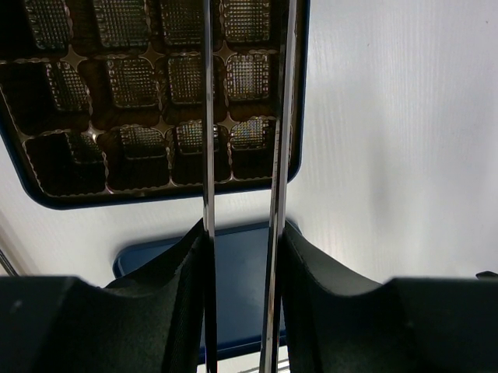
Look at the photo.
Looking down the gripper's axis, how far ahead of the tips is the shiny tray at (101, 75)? 11.1 centimetres.
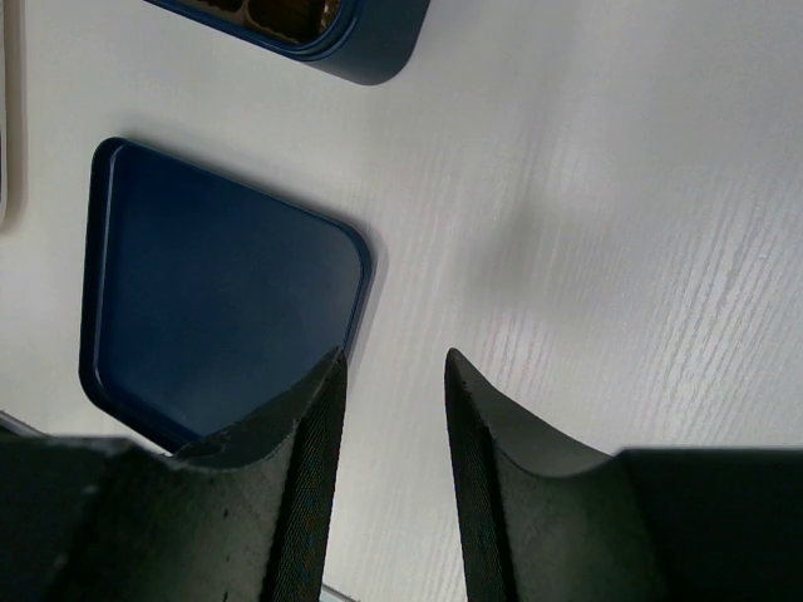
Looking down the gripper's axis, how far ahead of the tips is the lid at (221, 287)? 10.5 centimetres.
